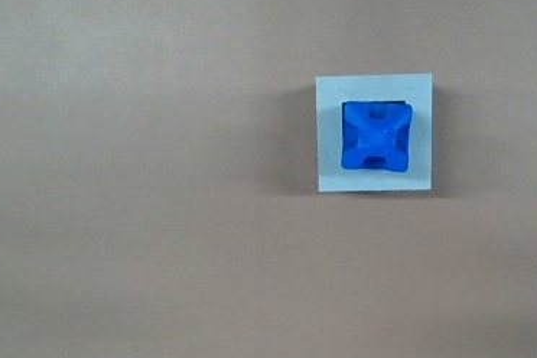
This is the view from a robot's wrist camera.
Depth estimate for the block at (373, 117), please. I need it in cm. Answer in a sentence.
The camera is 42.3 cm from the block at (373, 117).
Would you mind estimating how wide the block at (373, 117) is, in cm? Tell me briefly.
Looks like 8.8 cm.
